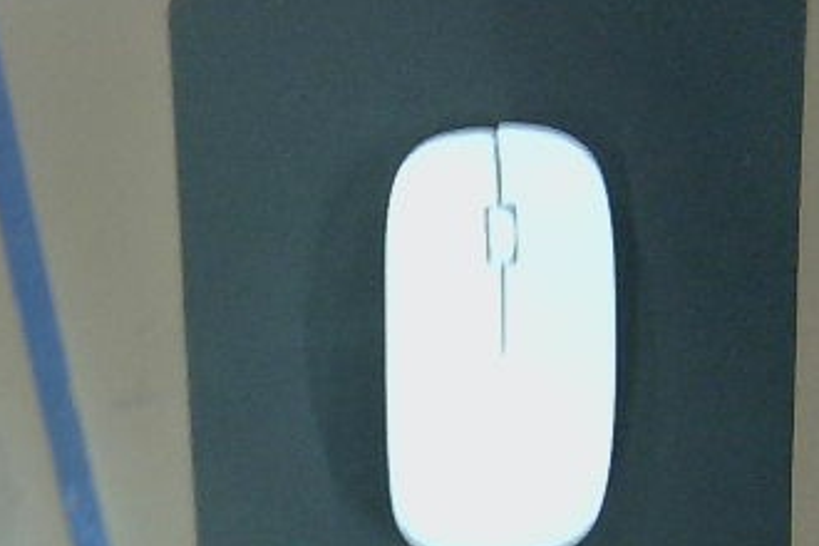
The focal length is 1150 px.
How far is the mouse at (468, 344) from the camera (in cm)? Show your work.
Actual size ≈ 5.8 cm
Opposite edges: (385, 344), (616, 344)
Size in the image = 616 - 385 = 231 px
Depth = focal length × actual size / size in the image = 1150 × 5.8 / 231 = 28.9 cm
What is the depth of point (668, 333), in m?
0.311
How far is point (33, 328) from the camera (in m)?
0.308
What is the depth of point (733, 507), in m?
0.317
